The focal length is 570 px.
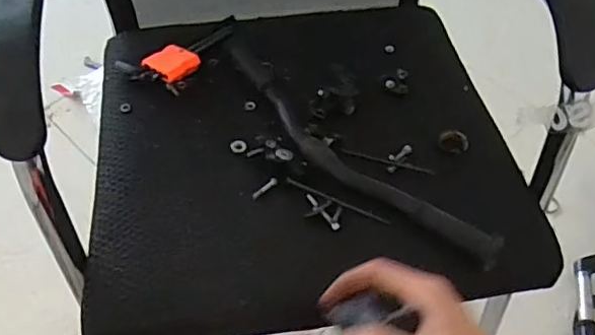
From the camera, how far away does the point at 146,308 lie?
0.539m

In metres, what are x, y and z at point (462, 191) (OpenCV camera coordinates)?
(0.184, 0.026, 0.628)

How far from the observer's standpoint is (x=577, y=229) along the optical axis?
1086 millimetres

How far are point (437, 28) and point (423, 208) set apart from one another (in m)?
0.322

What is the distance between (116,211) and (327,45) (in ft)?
1.074

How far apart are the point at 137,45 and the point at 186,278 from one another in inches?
13.03

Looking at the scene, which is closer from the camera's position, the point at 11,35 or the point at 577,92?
the point at 11,35

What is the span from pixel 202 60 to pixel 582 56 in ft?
1.420

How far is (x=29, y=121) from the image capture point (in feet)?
1.507

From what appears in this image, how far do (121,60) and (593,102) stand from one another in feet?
1.732

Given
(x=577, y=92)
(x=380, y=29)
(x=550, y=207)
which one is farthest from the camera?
(x=550, y=207)

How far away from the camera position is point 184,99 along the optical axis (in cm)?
68.2

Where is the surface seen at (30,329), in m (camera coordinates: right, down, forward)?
(-0.483, 0.293, 1.030)

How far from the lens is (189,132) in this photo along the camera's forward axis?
655mm

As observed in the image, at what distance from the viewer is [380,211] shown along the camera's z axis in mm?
573

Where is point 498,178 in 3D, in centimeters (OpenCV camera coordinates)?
(22.4, 1.2, 63.1)

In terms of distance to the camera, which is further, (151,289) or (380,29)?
(380,29)

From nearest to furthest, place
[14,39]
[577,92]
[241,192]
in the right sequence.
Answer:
[14,39]
[577,92]
[241,192]

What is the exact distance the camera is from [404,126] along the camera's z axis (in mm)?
659

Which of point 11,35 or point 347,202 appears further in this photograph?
point 347,202

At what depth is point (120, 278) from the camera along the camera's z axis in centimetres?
55.4

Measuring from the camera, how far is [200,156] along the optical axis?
635mm

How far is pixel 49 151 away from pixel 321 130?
78.1 centimetres
